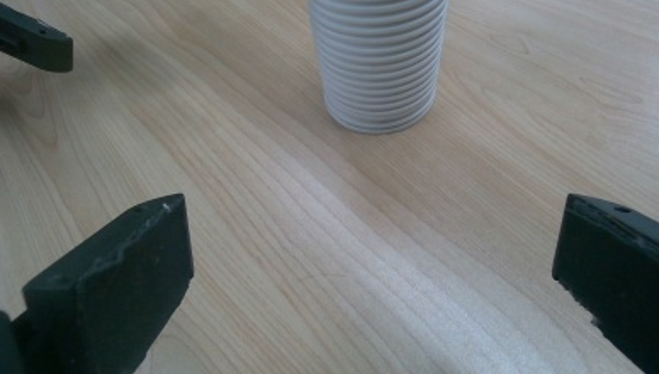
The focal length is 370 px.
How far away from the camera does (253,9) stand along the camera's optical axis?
0.327m

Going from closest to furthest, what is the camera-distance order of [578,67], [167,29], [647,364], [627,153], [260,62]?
[647,364]
[627,153]
[578,67]
[260,62]
[167,29]

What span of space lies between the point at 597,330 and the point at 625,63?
0.183m

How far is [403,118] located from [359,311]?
0.373ft

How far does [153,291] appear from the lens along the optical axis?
0.240ft

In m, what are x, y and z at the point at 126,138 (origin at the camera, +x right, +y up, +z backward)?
(-0.139, 0.033, -0.255)

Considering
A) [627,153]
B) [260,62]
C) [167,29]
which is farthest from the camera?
[167,29]

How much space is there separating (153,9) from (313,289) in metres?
0.320

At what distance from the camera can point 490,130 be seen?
219 millimetres

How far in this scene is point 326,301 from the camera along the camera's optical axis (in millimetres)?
175

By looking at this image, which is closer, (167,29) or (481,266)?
(481,266)

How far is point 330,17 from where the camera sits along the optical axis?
6.83 inches

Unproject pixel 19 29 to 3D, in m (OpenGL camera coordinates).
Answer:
(-0.151, 0.077, -0.183)

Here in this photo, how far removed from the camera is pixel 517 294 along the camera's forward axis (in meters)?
0.165

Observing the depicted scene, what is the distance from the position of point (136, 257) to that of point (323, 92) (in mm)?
188

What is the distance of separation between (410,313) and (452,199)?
6.5 centimetres

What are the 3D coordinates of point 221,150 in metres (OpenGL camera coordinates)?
(-0.069, 0.023, -0.237)

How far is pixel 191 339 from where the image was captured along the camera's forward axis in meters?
0.173

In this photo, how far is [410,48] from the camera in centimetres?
18.1

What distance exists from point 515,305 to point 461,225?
0.044m

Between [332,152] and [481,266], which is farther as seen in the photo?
[332,152]

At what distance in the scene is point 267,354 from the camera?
0.165m
